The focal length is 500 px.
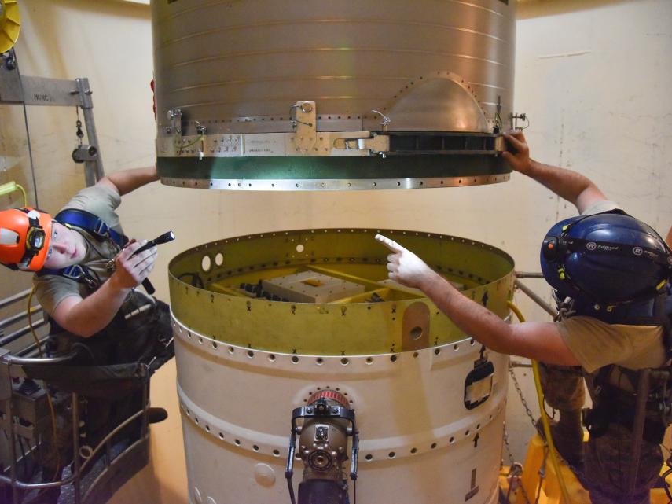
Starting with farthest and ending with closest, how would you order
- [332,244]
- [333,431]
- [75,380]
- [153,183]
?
[153,183] → [332,244] → [75,380] → [333,431]

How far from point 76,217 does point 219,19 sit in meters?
1.13

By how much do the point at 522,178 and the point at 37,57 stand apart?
10.3 feet

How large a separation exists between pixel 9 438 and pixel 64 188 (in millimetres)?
1496

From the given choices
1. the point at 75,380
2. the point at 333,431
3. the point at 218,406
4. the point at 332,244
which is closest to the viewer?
the point at 333,431

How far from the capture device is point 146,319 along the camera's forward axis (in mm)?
2444

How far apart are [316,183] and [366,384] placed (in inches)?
26.5

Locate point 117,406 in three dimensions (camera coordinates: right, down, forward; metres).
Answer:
(-1.16, 0.82, 2.63)

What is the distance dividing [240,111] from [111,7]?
7.07ft

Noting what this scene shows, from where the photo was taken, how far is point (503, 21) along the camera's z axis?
1.81 meters

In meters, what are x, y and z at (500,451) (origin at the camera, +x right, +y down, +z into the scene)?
(0.67, 0.82, 2.04)

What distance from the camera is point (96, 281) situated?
2.12m

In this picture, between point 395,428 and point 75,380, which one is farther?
point 75,380

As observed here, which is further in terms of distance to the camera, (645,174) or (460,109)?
(645,174)

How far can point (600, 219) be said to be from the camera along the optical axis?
151 centimetres

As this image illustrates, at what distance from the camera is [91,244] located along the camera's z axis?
219 cm

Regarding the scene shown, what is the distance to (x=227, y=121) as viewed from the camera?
1666 millimetres

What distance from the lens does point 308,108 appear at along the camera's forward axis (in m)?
1.56

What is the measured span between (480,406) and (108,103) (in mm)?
2862

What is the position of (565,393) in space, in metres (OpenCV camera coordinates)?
(1.08, 0.66, 2.34)

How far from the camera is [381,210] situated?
148 inches

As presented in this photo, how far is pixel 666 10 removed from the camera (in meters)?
2.94

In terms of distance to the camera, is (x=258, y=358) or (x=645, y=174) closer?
(x=258, y=358)
